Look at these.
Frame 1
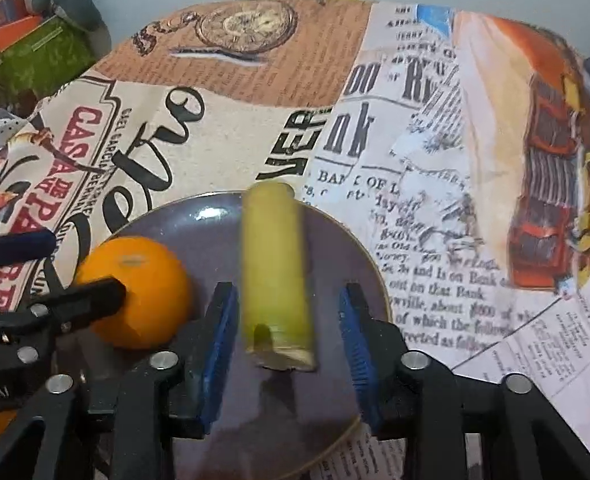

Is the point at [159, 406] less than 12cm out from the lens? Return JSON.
{"answer": true}

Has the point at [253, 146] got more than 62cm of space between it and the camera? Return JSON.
{"answer": false}

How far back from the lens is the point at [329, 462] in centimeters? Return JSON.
{"answer_cm": 14.7}

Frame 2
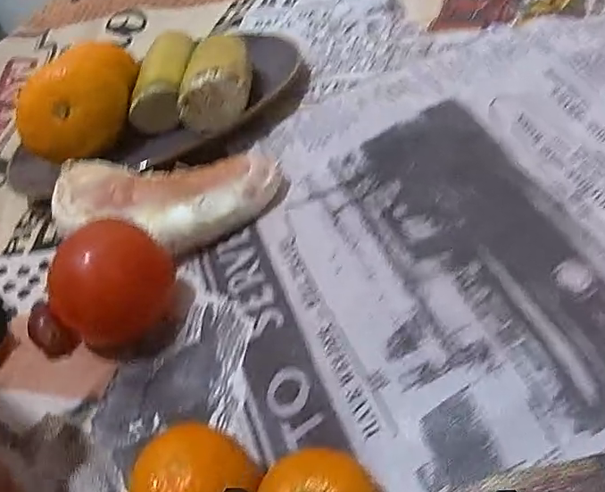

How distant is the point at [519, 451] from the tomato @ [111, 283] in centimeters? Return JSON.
{"answer_cm": 14.3}

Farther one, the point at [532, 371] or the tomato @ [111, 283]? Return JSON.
{"answer": "tomato @ [111, 283]"}

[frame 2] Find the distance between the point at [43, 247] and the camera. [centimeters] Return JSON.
{"answer_cm": 27.6}

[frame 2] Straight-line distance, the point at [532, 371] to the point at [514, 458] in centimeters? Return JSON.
{"answer_cm": 2.8}

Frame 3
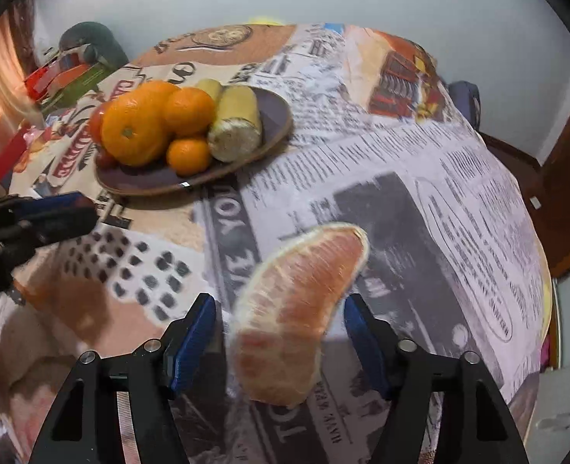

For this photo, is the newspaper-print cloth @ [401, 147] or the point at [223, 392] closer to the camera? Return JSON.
{"answer": "point at [223, 392]"}

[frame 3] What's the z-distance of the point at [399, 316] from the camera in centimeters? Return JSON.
{"answer_cm": 11.1}

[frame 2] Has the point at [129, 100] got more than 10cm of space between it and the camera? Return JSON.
{"answer": true}

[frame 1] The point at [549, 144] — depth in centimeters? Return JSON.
{"answer_cm": 23.7}

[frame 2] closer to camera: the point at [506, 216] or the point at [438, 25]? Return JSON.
{"answer": "point at [506, 216]"}

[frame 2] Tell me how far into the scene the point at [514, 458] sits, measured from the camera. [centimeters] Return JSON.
{"answer_cm": 13.6}

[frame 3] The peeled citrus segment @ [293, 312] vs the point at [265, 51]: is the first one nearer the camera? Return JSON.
{"answer": true}

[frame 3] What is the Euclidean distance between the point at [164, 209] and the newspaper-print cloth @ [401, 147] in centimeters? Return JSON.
{"answer_cm": 19.7}

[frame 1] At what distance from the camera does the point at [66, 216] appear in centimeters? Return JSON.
{"answer_cm": 26.7}

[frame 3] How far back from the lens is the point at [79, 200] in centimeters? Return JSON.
{"answer_cm": 11.1}

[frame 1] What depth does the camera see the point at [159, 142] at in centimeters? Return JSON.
{"answer_cm": 30.3}

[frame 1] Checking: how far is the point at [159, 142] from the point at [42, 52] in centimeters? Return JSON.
{"answer_cm": 127.3}

